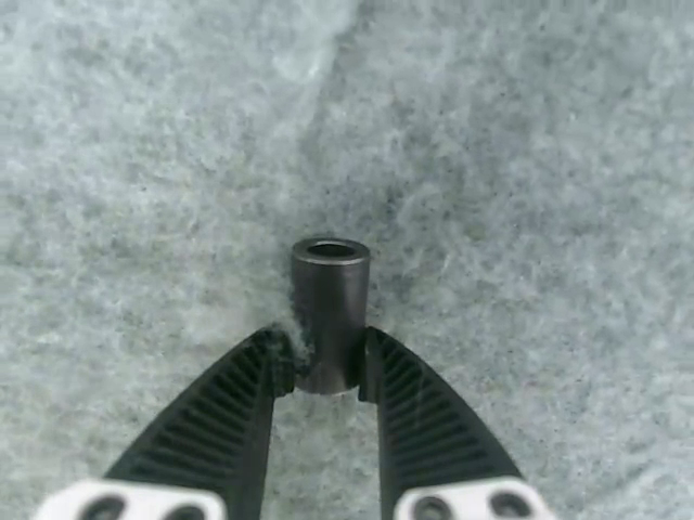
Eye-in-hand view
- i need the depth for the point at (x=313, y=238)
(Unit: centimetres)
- approximately 12.3 cm
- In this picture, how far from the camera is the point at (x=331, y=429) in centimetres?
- approximately 13.5 cm
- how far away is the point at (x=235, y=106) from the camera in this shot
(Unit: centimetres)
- approximately 11.6 cm
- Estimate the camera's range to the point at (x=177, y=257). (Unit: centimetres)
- approximately 12.3 cm
